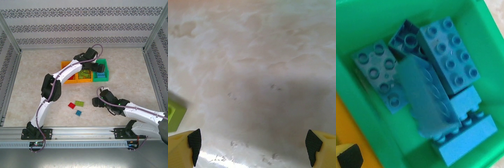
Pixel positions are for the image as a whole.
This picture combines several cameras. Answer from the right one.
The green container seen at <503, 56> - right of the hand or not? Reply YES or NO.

YES.

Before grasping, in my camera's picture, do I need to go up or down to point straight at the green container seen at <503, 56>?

up

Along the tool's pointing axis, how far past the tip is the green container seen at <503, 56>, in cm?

6.7

